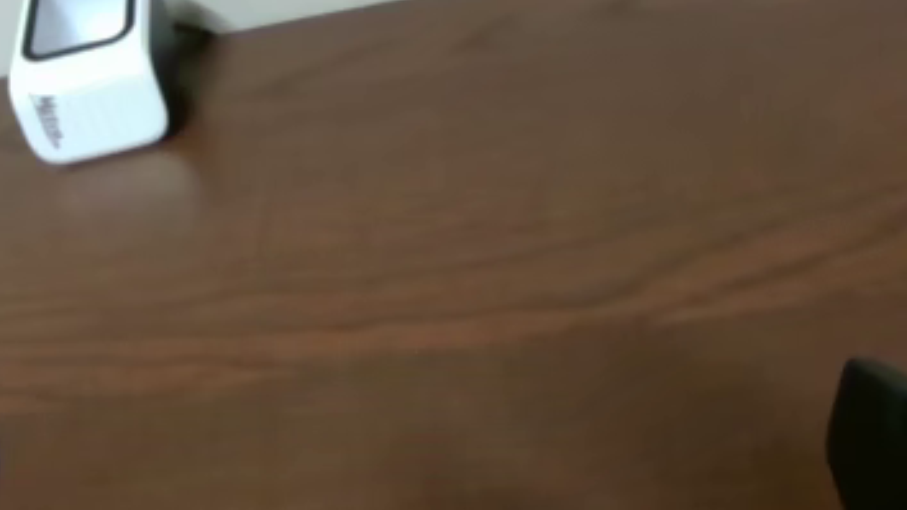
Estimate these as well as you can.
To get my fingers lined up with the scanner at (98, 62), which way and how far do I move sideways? It's 17.4 cm to the left.
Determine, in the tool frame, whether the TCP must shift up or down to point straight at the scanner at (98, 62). Shift down.
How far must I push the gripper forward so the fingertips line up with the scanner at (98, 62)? I'd say 37.8 cm.
